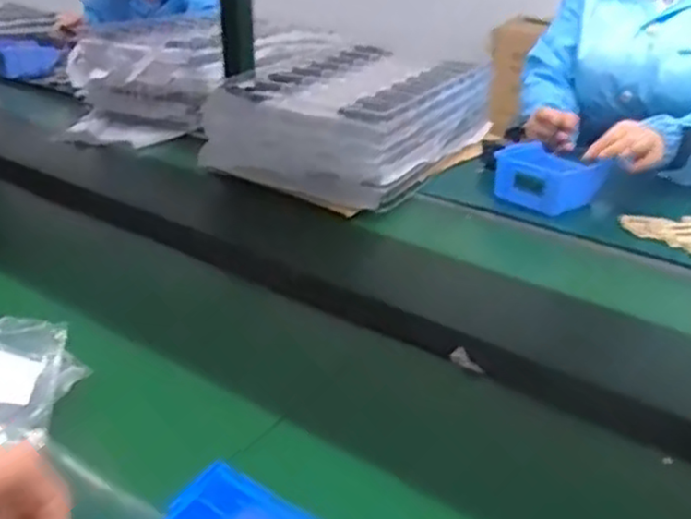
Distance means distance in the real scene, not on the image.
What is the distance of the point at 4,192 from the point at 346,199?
0.49 meters

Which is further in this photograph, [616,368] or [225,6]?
[225,6]

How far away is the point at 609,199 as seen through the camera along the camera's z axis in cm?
118.9

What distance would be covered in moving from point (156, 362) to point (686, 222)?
0.70 meters

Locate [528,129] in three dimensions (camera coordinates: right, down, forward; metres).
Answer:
(0.304, -0.216, 1.169)

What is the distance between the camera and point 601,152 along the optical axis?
98.8 centimetres

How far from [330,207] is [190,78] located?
16.68 inches

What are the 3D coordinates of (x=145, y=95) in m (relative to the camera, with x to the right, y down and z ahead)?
(-0.366, -0.300, 1.295)

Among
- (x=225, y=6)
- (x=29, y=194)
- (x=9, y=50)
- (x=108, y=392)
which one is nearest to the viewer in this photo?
(x=108, y=392)

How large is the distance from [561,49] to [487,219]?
557mm

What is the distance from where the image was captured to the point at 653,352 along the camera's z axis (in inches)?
30.50

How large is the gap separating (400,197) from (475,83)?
0.37 m

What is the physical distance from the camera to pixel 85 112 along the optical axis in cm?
141.5

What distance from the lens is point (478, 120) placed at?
1.27 metres

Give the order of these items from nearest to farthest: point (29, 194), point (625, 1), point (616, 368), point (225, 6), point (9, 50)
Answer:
point (616, 368) → point (29, 194) → point (225, 6) → point (625, 1) → point (9, 50)

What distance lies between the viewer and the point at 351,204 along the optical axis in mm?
969

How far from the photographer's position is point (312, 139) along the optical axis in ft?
3.23

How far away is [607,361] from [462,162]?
1.552ft

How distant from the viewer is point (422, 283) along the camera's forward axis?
0.92 metres

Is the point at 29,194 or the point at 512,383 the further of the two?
the point at 29,194

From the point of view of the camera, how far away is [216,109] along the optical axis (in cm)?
104.8

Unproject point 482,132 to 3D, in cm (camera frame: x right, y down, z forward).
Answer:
(24.9, -23.1, 128.2)

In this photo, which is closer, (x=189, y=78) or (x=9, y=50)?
(x=189, y=78)
